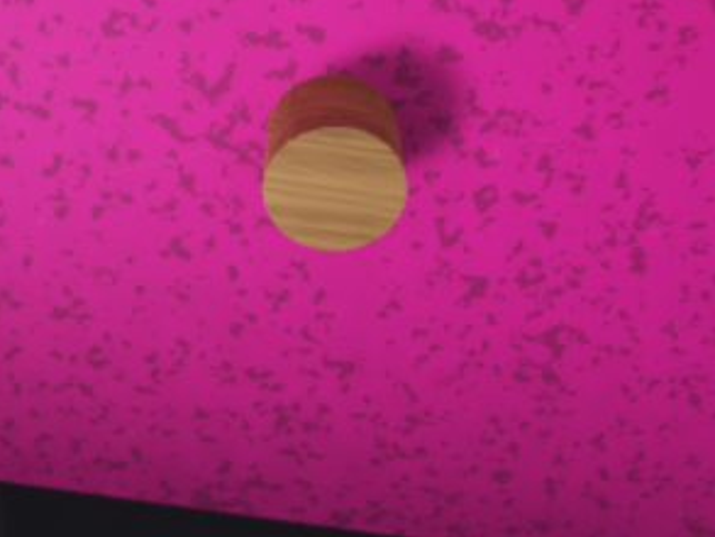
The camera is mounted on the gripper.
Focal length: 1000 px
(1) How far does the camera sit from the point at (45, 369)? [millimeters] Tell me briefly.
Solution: Relative to the camera, the point at (45, 369) sits at a depth of 457 mm.
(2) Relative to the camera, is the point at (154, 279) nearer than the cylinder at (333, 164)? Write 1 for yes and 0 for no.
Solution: 0
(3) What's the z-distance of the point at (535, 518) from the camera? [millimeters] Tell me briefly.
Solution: The depth of the point at (535, 518) is 527 mm.
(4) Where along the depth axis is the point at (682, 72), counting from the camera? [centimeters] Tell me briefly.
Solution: Relative to the camera, the point at (682, 72) sits at a depth of 38.4 cm.
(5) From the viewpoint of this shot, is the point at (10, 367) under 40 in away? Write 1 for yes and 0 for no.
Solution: 1
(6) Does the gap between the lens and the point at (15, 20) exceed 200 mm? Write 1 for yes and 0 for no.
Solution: 1
